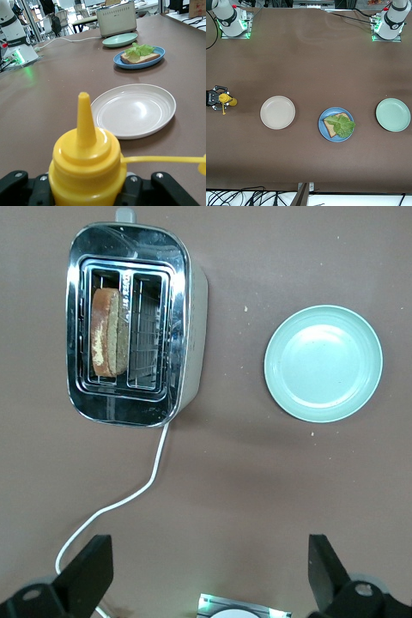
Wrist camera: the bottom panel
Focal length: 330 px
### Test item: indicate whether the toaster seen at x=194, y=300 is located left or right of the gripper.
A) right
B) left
B)

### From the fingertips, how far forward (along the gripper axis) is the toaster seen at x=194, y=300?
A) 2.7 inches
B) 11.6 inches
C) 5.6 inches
B)

